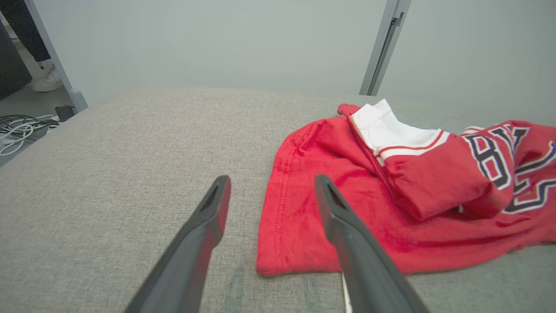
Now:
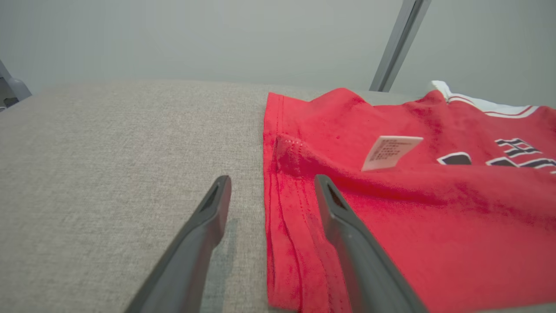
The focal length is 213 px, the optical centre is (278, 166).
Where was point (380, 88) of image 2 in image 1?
[369, 92]
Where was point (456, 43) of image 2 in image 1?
[429, 53]
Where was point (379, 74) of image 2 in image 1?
[366, 80]
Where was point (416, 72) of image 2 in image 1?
[398, 78]
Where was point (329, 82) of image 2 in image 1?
[325, 88]
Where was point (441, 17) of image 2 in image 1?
[413, 33]
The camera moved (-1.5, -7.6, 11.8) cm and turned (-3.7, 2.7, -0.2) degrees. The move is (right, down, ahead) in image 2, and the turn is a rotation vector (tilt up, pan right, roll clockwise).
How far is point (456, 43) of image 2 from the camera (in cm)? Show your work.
Same point in image 1: (429, 53)
Lens distortion: too large to triangulate
Depth ≈ 51.8 cm
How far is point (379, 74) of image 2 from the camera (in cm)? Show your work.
Same point in image 1: (366, 80)
Lens distortion: small
Without the rotation = (366, 80) rotated by (3.7, -2.7, 0.2) degrees = (357, 66)
Parallax in x = 357 − 379 = -22 px
Pixels from centre = 357 − 278 = 79 px
Depth = (focal length × move right − pixels from centre × move ahead) ÷ parallax = (213 × (-1.5) − 79 × 11.8) ÷ (-22) = (-319.5 − 932.2) ÷ (-22) = -1251.7 ÷ (-22) = 56.9 cm
